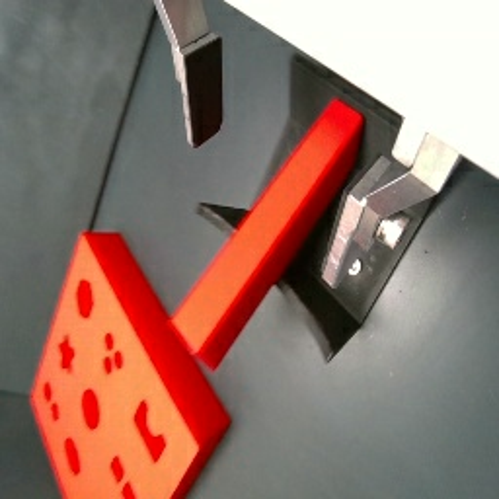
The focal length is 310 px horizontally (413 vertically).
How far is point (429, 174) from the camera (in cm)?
9.2
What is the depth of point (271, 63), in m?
0.27
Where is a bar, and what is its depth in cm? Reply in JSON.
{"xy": [264, 236], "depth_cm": 17.6}
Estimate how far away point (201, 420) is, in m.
0.28
